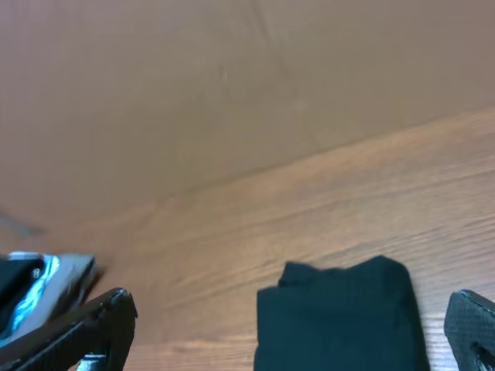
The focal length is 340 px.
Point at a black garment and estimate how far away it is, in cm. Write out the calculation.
Pixel: (339, 324)
Edge pixels: (258, 313), (418, 313)
Apparent span = 418 − 258 = 160 px
True span ≈ 19.3 cm
Distance = focal length × true span / apparent span = 340 × 19.3 / 160 = 41.0 cm
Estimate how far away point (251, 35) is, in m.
0.546
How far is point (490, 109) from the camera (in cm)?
60.8
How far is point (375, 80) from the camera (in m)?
0.597
